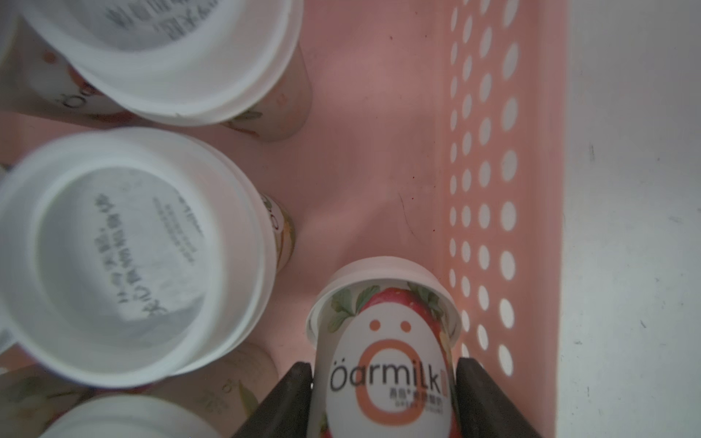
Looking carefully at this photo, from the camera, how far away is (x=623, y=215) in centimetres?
15.3

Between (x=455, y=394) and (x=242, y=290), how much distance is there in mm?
73

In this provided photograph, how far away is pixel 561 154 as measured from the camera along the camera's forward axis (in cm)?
15.1

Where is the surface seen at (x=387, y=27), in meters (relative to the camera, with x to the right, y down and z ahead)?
(0.012, -0.110, 0.143)

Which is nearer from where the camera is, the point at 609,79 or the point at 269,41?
the point at 269,41

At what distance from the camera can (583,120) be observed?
0.150m

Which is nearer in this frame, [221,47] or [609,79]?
[221,47]

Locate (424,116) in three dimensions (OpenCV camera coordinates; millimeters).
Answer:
(34, -62, 146)

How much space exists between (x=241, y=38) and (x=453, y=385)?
0.114m

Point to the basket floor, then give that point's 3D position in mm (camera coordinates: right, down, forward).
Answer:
(371, 171), at (3, -32, 147)

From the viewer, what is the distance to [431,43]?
14.4 centimetres

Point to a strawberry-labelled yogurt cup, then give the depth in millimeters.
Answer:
(383,338), 77 millimeters

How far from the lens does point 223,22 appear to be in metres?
0.062

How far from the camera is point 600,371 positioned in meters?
0.158

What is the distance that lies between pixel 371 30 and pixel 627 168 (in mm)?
175

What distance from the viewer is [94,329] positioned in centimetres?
7.2

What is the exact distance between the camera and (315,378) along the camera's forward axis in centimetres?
8.0

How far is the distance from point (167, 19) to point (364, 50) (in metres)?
0.106
